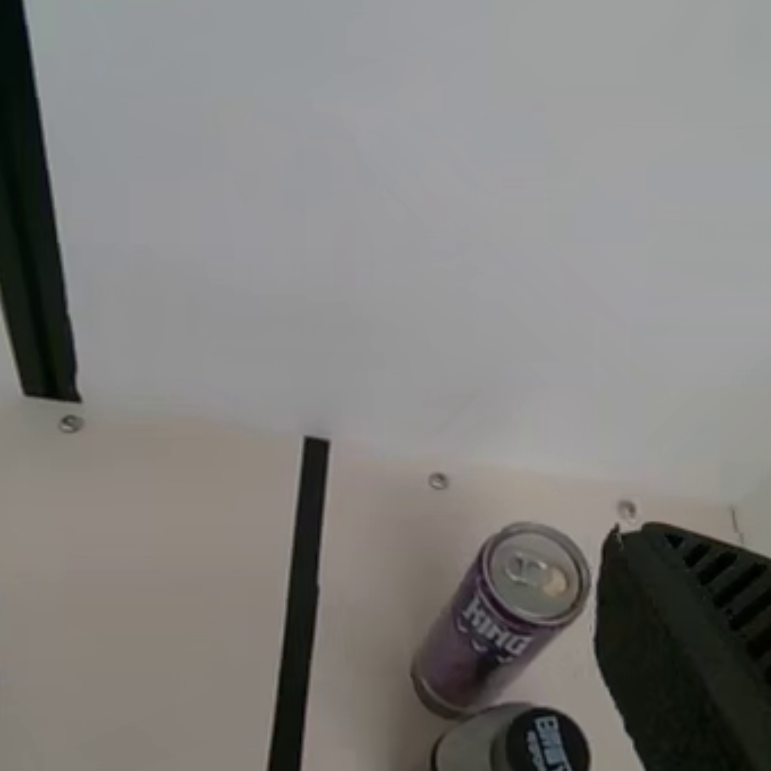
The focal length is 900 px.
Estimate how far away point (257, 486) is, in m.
0.606
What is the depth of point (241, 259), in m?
0.497
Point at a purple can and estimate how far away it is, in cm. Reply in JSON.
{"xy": [524, 588], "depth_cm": 42.8}
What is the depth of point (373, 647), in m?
0.560
